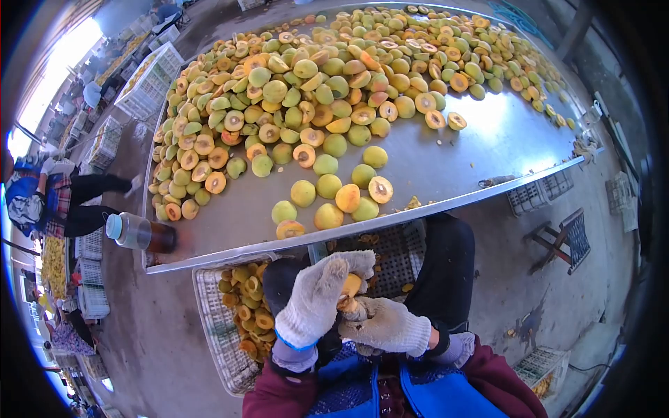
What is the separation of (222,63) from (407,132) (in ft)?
2.720

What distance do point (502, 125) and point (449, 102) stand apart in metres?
0.226

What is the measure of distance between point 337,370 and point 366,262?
25.2cm

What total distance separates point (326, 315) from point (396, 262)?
68.5 cm

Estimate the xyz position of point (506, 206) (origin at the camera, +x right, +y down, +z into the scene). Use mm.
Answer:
(934, -6, 830)

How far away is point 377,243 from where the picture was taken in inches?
33.62

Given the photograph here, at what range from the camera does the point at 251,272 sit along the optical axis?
721 millimetres

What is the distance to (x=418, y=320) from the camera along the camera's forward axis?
24.3cm

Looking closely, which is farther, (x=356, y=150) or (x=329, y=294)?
(x=356, y=150)

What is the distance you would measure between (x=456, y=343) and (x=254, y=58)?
0.794 metres

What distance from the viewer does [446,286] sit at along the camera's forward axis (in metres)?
0.383

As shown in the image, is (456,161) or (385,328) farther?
(456,161)

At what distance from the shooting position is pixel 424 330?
0.745 feet

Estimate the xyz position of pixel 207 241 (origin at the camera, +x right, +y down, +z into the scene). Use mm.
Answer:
(-356, 102, 557)

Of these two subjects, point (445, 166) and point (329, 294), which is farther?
point (445, 166)

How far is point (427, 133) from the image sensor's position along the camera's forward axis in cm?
53.3

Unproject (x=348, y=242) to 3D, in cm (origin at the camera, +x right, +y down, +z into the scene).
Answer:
(8.6, 15.0, 90.2)

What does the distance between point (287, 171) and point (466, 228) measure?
0.471 meters

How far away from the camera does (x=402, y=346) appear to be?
0.220 m

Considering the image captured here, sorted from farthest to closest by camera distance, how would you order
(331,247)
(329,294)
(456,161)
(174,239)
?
(331,247)
(174,239)
(456,161)
(329,294)

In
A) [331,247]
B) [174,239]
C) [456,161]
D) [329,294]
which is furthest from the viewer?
[331,247]

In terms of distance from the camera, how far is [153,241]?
1.718 feet

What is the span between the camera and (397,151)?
537 mm
